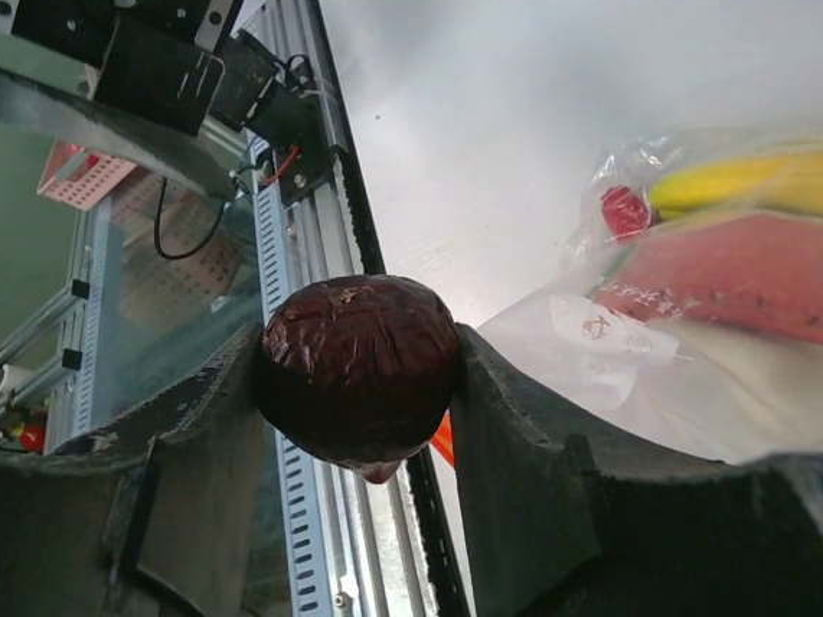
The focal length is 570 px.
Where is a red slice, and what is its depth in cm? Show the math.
Pixel: (747, 271)
Opposite edges: (708, 321), (721, 220)
Apparent size = √((721 − 708)² + (321 − 220)²) = 102 px
Actual size ≈ 5.2 cm
Depth = focal length × actual size ÷ apparent size = 570 × 5.2 ÷ 102 = 29.1 cm
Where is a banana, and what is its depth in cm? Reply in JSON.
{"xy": [786, 180], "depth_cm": 26.1}
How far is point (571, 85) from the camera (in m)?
0.445
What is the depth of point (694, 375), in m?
0.311
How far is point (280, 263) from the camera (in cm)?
59.6
